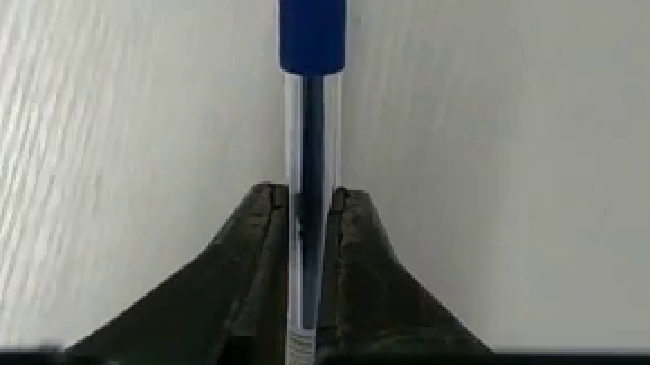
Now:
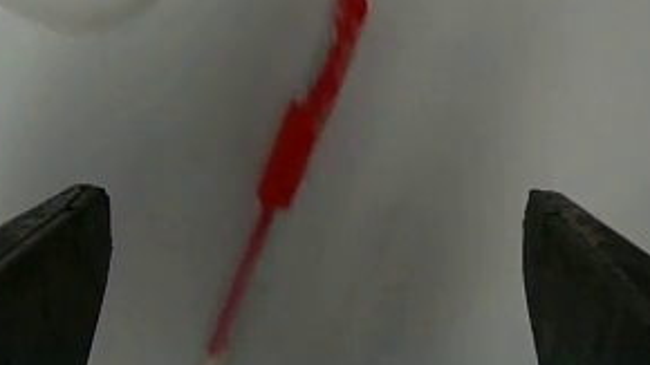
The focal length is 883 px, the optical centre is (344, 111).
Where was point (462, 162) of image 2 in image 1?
out of view
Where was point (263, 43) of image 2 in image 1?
out of view
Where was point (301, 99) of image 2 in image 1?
out of view
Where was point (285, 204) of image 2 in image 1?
out of view
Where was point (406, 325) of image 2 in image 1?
out of view
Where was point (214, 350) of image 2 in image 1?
out of view
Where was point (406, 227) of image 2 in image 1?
out of view
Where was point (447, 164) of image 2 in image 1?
out of view
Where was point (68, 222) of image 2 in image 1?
on the gripper
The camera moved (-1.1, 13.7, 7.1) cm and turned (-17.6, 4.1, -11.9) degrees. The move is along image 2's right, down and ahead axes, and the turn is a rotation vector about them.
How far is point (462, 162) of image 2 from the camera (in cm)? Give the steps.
Same point in image 1: out of view, so can't triangulate
Depth ~ 26.7 cm
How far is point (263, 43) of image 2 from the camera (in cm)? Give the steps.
Same point in image 1: out of view, so can't triangulate
Depth ~ 24.0 cm
